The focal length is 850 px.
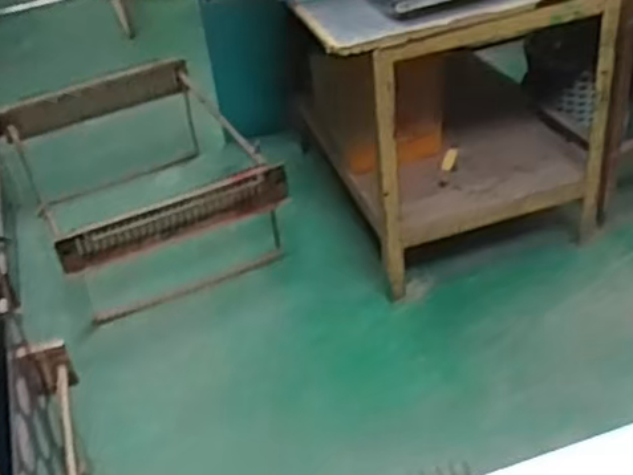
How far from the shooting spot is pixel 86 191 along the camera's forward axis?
1.780 metres

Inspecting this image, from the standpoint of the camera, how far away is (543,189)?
139.0 cm

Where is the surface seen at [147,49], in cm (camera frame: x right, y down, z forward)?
(-47.7, -53.2, 243.4)

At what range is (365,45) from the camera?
1163 mm

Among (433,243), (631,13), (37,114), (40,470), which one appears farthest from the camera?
(37,114)

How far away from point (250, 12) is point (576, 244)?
2.524 feet

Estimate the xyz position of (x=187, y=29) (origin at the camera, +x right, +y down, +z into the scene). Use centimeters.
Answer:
(-35.5, -57.4, 236.8)

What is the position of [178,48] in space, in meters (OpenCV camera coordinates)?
(-0.386, -0.530, 2.405)

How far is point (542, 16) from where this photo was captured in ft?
4.060

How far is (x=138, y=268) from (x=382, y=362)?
0.536 metres

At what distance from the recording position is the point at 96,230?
1377 mm

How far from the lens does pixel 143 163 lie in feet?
5.957

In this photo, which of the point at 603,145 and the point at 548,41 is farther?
the point at 548,41

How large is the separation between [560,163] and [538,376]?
0.378 meters

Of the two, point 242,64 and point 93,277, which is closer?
point 93,277

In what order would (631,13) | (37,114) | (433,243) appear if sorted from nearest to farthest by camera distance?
(631,13) → (433,243) → (37,114)

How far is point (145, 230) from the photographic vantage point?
142.5 centimetres

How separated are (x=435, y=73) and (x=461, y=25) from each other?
23.1 cm

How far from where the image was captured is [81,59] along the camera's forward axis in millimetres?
2650

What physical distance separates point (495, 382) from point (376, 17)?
0.594 meters

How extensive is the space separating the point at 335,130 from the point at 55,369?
0.677 m

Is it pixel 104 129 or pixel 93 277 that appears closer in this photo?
pixel 93 277

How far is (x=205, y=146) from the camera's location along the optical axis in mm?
1863
